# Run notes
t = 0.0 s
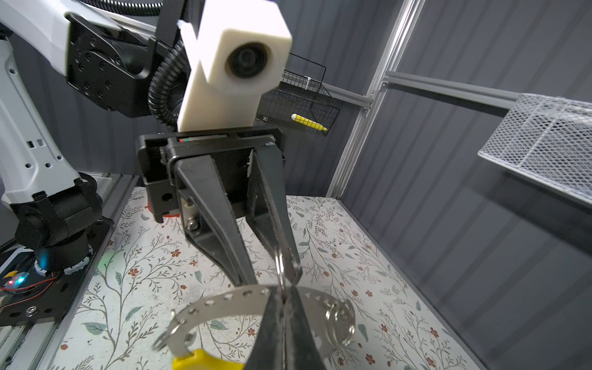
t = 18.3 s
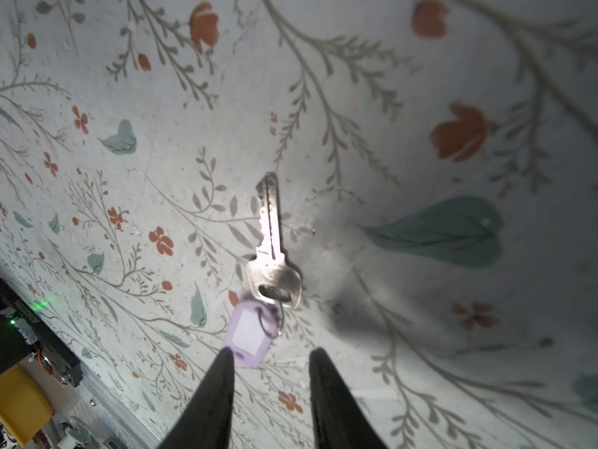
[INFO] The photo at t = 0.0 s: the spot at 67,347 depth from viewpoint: 28.2 centimetres.
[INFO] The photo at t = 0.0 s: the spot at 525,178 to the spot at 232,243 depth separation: 30.4 centimetres.
